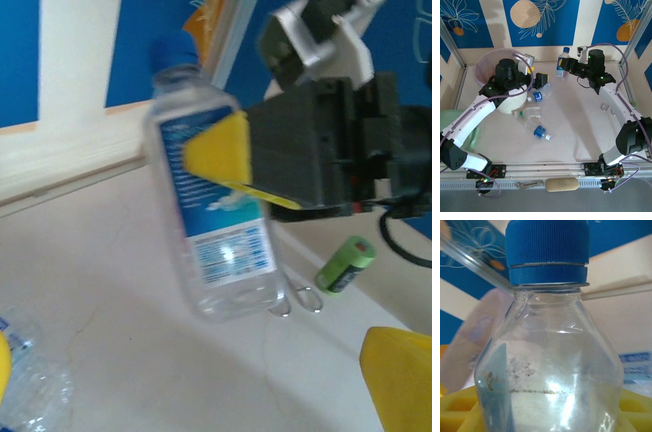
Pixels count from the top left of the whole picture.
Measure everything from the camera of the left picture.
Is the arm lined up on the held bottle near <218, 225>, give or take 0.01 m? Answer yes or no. No
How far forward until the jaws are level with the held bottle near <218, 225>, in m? 0.097 m
